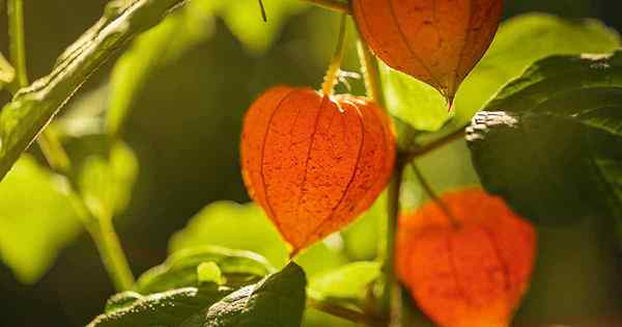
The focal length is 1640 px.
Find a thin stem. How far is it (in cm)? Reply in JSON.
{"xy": [336, 59], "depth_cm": 47.2}
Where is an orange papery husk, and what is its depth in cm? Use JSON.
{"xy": [315, 159], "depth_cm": 44.3}
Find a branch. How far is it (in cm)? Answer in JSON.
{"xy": [435, 144], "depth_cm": 49.8}
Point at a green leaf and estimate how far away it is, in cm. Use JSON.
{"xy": [493, 70], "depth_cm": 55.4}
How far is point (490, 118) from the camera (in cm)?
43.9
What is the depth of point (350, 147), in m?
0.442
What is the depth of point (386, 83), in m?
0.495
